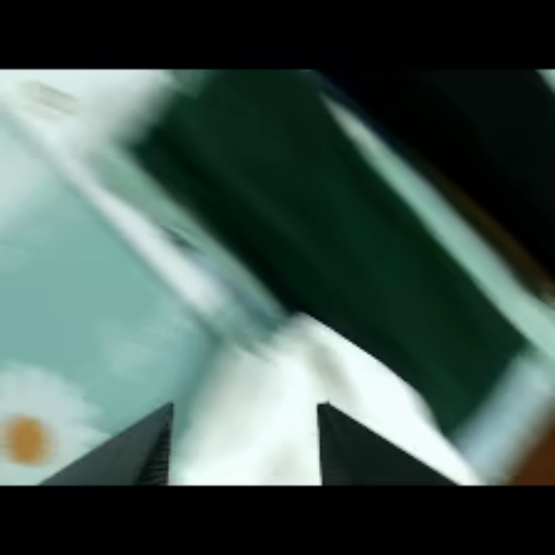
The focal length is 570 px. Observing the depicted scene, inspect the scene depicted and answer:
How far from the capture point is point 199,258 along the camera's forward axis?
1.763ft

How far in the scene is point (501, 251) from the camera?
0.615 metres

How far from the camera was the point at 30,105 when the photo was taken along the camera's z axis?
52.5 cm

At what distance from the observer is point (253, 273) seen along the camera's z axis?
545 millimetres

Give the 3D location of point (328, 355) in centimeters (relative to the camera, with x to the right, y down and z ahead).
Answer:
(8.3, 4.5, 53.8)

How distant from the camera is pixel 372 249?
57.8 centimetres

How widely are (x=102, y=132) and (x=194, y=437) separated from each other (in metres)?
0.297

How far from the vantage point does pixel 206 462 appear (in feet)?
1.637

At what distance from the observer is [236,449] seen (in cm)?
50.7

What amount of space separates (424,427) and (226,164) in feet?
1.048

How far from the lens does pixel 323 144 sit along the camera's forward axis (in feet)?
1.903

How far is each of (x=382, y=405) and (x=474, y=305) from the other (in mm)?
154

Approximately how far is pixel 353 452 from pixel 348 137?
1.616 feet

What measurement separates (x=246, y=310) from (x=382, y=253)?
158 millimetres

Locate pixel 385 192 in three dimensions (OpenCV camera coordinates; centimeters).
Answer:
(15.1, -12.2, 59.4)

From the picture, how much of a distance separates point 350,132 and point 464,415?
312mm

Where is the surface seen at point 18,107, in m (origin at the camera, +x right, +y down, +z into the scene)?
(-0.204, -0.184, 0.522)

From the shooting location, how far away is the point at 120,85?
548 mm
